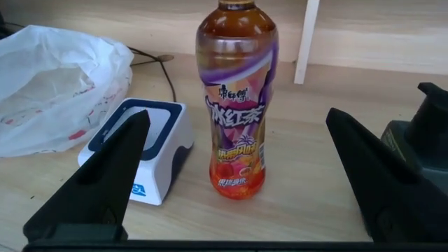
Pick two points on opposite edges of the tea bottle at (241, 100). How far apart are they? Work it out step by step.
Actual size ≈ 5.2 cm
Edges: (204, 100), (270, 100)
Apparent size = 270 - 204 = 66 px
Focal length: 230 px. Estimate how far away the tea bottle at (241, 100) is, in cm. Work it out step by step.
Distance = focal length * actual size / apparent size = 230 * 5.2 / 66 = 18.1 cm
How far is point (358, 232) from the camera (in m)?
0.222
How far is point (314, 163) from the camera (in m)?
0.289
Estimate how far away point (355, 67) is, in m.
0.484
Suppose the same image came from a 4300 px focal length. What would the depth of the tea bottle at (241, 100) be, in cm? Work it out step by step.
Distance = focal length * actual size / apparent size = 4300 * 5.2 / 66 = 338.8 cm
